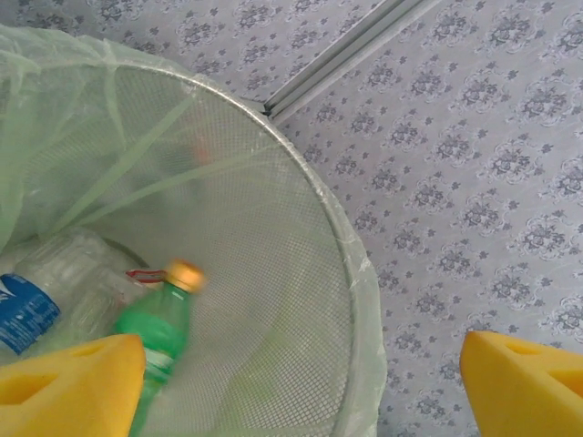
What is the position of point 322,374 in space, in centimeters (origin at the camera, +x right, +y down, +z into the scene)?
(1.8, 10.9, 24.9)

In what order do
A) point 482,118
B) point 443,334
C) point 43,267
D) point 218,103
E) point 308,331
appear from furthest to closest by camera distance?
point 443,334
point 482,118
point 43,267
point 308,331
point 218,103

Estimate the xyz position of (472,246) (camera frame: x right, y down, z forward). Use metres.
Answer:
(0.275, 0.042, 0.555)

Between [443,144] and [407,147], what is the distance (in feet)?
0.198

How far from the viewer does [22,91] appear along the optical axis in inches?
6.72

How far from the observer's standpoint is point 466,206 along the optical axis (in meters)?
0.556

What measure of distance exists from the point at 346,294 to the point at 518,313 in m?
0.388

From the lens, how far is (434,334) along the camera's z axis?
60.6cm

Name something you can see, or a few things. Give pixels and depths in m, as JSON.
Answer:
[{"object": "orange cap", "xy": [185, 275], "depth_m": 0.391}, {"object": "blue label", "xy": [23, 314], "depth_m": 0.304}]

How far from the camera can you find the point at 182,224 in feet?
1.225

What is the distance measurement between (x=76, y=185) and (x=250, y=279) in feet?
0.573

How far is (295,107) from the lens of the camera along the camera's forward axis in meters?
0.761

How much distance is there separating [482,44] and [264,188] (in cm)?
43.8

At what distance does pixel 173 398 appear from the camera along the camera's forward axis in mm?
332

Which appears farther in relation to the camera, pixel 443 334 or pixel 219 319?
pixel 443 334

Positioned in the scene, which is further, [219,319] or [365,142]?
[365,142]

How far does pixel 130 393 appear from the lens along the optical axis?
3.42 inches

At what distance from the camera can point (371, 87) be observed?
64.6 cm
